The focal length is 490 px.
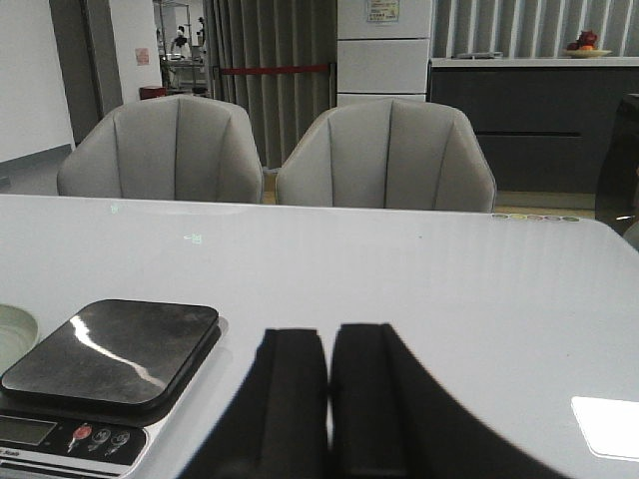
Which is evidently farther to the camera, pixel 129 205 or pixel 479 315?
pixel 129 205

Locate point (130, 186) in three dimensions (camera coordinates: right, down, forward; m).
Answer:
(-0.473, -0.106, 1.253)

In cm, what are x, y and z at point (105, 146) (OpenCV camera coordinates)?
(-52.0, -20.1, 121.8)

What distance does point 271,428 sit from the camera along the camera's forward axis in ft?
0.269

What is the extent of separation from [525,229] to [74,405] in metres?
0.681

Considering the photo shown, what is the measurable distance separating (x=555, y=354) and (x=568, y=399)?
0.066 metres

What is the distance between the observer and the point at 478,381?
43.5cm

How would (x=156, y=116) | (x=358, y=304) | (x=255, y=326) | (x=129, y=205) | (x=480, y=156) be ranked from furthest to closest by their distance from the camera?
(x=156, y=116)
(x=480, y=156)
(x=129, y=205)
(x=358, y=304)
(x=255, y=326)

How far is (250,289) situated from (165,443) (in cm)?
25.2

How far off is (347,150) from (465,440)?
113.0 centimetres

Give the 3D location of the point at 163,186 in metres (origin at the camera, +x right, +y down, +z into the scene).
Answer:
(-0.396, -0.108, 1.272)

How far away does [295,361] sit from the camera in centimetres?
10.3

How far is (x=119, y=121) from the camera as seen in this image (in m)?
1.236

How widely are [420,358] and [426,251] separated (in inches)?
10.48

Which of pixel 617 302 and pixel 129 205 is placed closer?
pixel 617 302

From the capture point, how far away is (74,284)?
2.043 feet

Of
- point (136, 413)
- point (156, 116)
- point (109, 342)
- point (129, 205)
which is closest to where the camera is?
point (136, 413)

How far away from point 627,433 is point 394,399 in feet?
1.251

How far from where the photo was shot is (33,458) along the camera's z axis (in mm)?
325

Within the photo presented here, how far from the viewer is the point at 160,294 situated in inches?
23.38

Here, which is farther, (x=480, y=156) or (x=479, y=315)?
(x=480, y=156)

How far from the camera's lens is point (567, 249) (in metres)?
0.712

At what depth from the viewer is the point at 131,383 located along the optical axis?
14.74 inches
